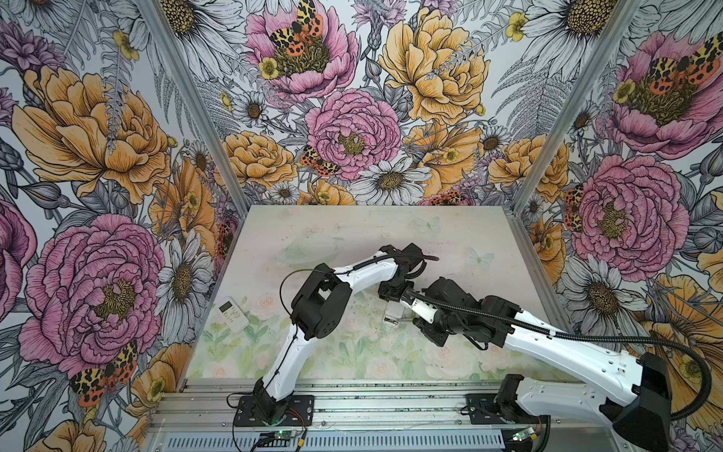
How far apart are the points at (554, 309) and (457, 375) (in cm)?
42.8
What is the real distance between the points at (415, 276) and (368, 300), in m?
0.205
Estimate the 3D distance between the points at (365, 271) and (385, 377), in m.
0.373
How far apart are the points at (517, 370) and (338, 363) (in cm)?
51.9
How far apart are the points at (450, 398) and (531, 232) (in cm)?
75.6
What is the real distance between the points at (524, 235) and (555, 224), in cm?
18.1
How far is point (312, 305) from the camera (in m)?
0.587
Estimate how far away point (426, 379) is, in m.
0.816
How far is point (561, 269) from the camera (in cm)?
100.1
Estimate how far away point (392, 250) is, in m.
0.745
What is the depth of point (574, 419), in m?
0.547
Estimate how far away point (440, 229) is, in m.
1.176
